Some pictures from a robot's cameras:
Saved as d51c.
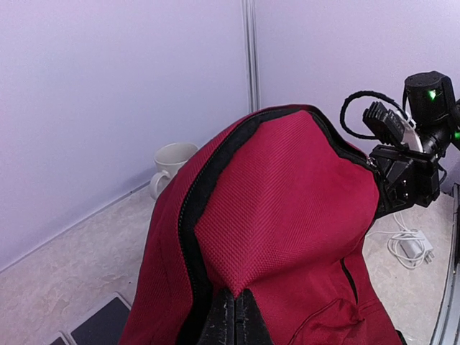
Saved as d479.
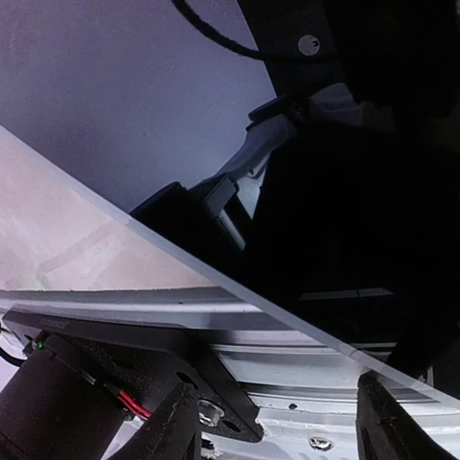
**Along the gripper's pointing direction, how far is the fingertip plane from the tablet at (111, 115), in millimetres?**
9 mm

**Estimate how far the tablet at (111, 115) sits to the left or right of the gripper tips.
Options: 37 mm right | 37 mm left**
37 mm left

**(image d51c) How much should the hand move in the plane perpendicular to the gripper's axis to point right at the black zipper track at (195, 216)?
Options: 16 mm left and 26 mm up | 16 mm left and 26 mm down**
16 mm left and 26 mm up

